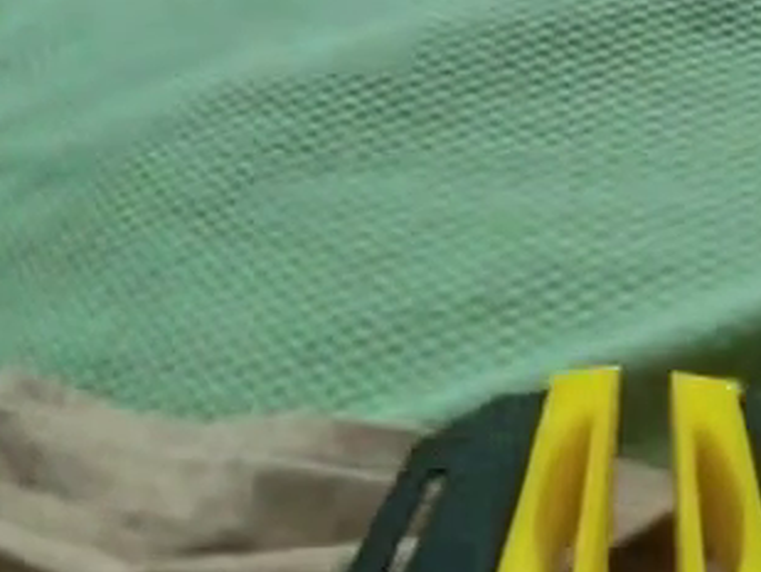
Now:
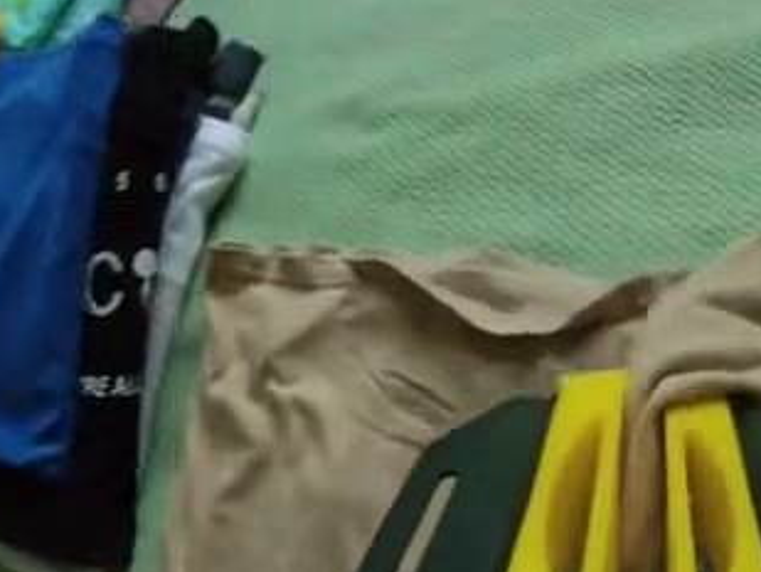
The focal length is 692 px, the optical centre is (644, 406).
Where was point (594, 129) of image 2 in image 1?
[204, 183]
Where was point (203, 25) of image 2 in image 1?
out of view
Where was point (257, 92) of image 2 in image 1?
out of view
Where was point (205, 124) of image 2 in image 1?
out of view
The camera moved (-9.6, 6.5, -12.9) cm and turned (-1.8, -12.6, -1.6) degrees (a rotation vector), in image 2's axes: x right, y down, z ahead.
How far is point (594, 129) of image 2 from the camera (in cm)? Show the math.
In image 1: (204, 183)
Lens distortion: too large to triangulate
Depth: about 41.7 cm
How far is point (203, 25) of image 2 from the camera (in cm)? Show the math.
In image 1: out of view, so can't triangulate
Depth: about 43.5 cm
